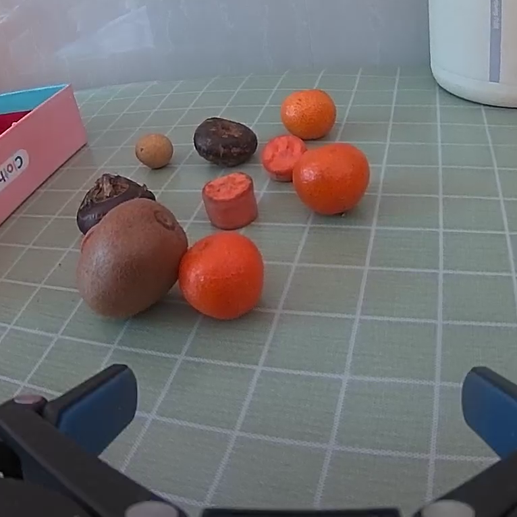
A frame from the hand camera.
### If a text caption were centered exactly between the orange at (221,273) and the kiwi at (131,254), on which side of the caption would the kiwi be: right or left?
Left.

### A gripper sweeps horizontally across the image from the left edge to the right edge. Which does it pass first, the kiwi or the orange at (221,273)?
The kiwi.

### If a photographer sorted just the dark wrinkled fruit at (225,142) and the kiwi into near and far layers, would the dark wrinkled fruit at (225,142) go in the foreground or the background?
The background.

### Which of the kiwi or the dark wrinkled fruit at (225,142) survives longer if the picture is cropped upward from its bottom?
The dark wrinkled fruit.

